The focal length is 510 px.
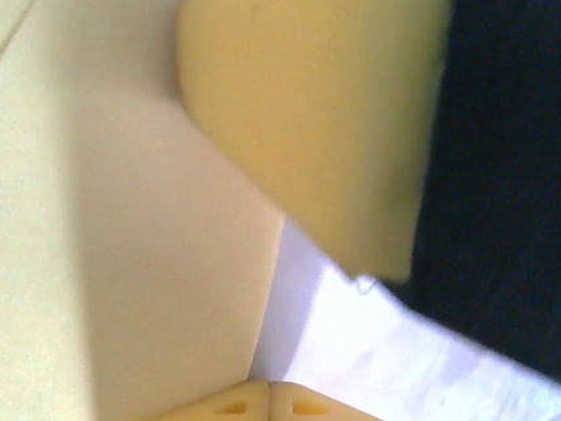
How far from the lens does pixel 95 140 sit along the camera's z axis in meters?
0.062

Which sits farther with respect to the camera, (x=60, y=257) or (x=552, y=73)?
(x=60, y=257)

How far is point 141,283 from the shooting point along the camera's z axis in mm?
71

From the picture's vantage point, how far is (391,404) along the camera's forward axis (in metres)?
0.123

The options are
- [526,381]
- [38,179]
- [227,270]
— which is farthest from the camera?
[526,381]

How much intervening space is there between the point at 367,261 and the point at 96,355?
1.77 inches

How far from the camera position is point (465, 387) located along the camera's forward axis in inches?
5.79

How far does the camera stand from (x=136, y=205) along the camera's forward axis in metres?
0.067

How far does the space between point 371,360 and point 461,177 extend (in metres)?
0.083

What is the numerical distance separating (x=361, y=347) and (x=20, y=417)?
67 mm

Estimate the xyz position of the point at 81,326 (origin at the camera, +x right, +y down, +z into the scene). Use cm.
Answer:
(-2.6, 1.5, 6.7)

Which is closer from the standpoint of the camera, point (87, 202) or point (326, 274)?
point (87, 202)

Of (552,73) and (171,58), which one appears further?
(171,58)

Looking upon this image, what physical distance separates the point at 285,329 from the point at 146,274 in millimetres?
31

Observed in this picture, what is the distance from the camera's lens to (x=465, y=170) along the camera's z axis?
0.037 metres

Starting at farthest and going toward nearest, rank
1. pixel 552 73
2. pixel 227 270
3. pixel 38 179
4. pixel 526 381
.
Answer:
pixel 526 381 > pixel 227 270 > pixel 38 179 > pixel 552 73

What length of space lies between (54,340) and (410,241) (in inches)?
1.91

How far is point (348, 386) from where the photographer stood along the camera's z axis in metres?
0.110

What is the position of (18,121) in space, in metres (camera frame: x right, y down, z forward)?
(-0.029, -0.010, 0.056)

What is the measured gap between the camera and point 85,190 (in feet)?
0.204

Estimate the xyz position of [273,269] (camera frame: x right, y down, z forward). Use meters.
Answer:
(-0.001, 0.010, 0.086)

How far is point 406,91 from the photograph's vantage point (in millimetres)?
37

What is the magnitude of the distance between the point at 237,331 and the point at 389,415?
0.195 feet
